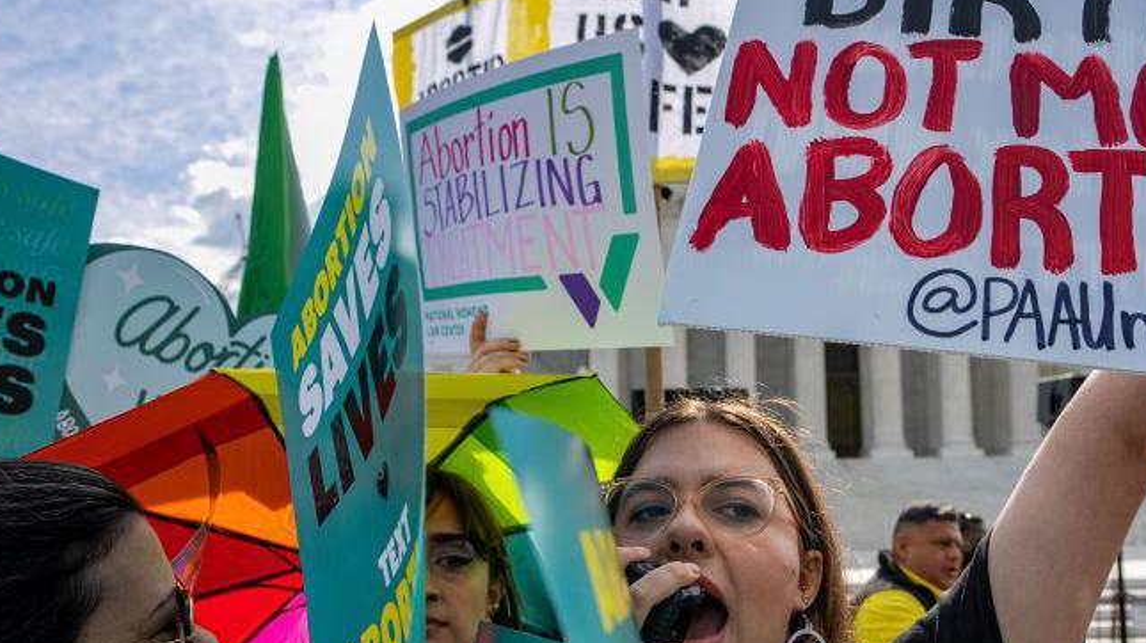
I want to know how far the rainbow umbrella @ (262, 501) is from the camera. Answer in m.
2.19 metres
